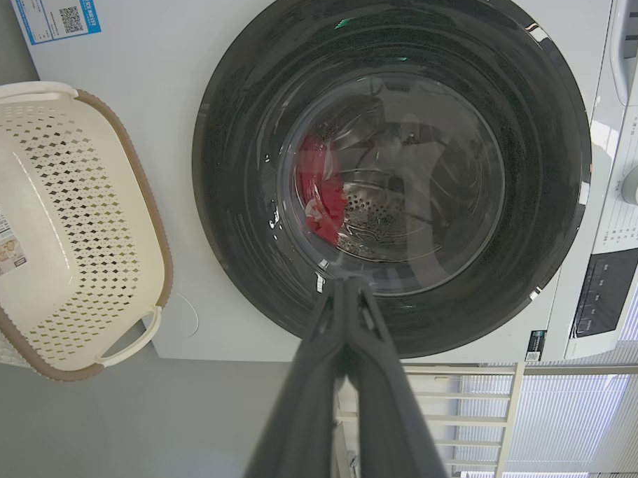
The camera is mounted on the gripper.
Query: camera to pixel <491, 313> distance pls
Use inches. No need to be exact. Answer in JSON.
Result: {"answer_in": 17}
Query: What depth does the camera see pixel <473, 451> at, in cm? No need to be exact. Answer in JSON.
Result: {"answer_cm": 148}
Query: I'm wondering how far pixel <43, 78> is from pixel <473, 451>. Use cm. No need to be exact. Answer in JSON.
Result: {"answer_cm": 189}
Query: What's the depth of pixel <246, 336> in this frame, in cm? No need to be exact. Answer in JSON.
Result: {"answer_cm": 57}
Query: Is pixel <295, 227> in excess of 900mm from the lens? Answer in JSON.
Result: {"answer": false}
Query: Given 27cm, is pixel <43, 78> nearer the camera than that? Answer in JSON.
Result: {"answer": false}
